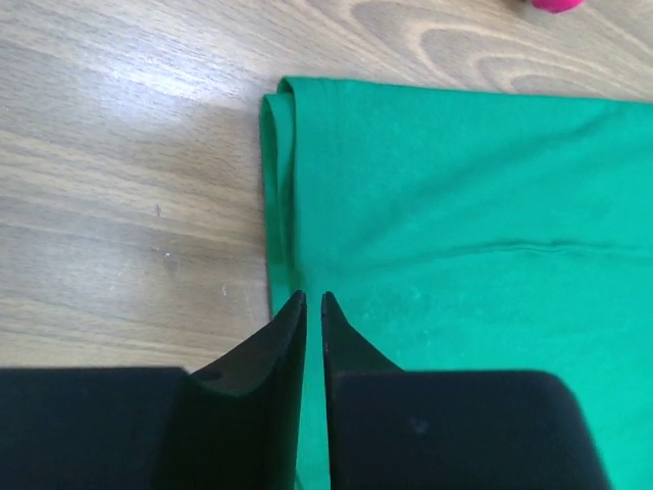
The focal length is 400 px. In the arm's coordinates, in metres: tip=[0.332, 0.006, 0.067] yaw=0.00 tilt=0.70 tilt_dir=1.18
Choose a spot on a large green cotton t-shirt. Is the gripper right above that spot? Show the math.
Large green cotton t-shirt: pixel (474, 227)
Spot straight below the gripper: (286, 267)
Offset right in the image ≈ 0.106 m
Offset up in the image ≈ 0.014 m
Image right, in the arm's axes = (cos(yaw), sin(yaw)) = (cos(0.00), sin(0.00)) = (1.000, 0.000)
Image up, in the arm's axes = (-sin(yaw), cos(yaw)) = (0.000, 1.000)
Move = offset right × image right + offset up × image up = 0.106 × (1.000, 0.000) + 0.014 × (0.000, 1.000) = (0.106, 0.014) m
New position = tip + move = (0.332, 0.006) + (0.106, 0.014) = (0.438, 0.020) m
Distance to move = √(0.106² + 0.014²) = 0.107 m
Lined up (within 0.02 m)? 0.107 ≥ 0.02, so no
